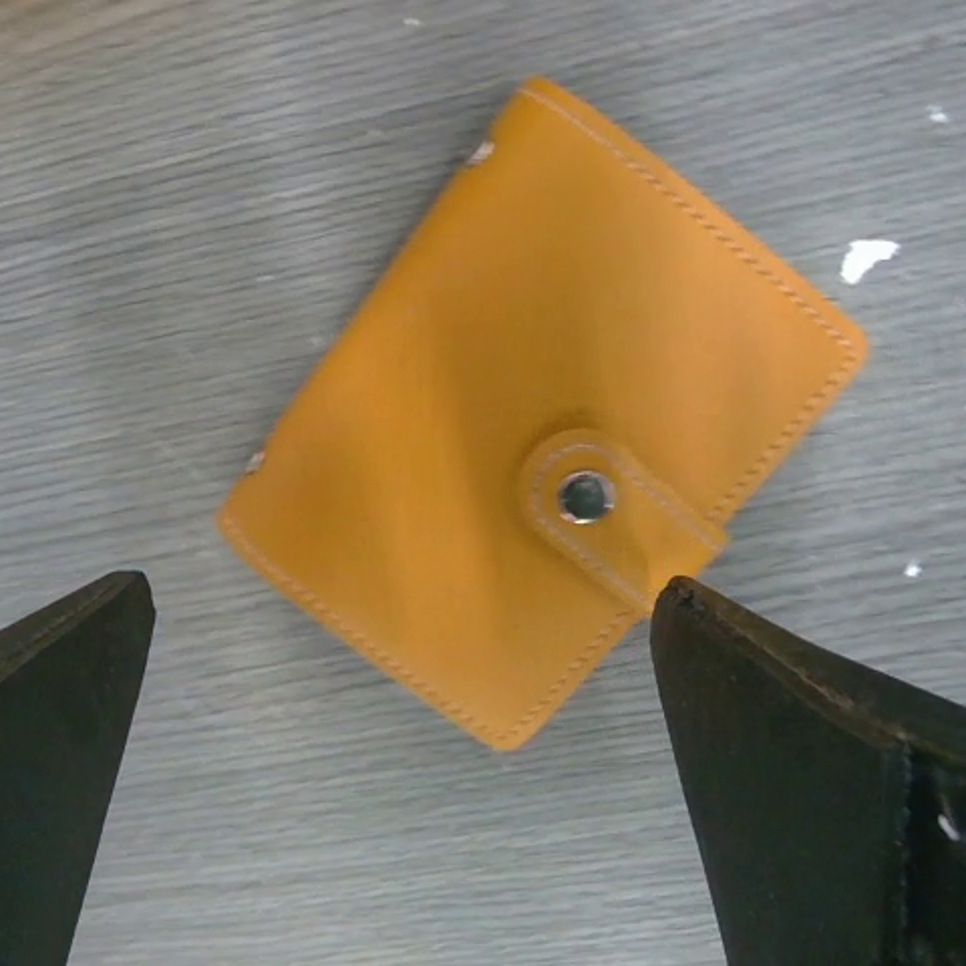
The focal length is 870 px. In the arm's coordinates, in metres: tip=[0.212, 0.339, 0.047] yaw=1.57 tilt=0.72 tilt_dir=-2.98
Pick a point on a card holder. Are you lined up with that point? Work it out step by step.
Card holder: at (580, 373)
Spot straight below the gripper: (409, 571)
Gap right in the image ~ 0.031 m
Gap up in the image ~ 0.038 m
Image right, in the arm's axes = (cos(yaw), sin(yaw)) = (cos(1.57), sin(1.57)) = (0.001, 1.000)
Image up, in the arm's axes = (-sin(yaw), cos(yaw)) = (-1.000, 0.001)
Move = gap right * image right + gap up * image up = 0.031 * (0.001, 1.000) + 0.038 * (-1.000, 0.001) = (-0.038, 0.031) m
New position = tip + move = (0.212, 0.339) + (-0.038, 0.031) = (0.174, 0.370) m
Length of the move = sqrt((-0.038)**2 + 0.031**2) = 0.049 m
Lined up (within 0.02 m)? 0.049 >= 0.02, so no
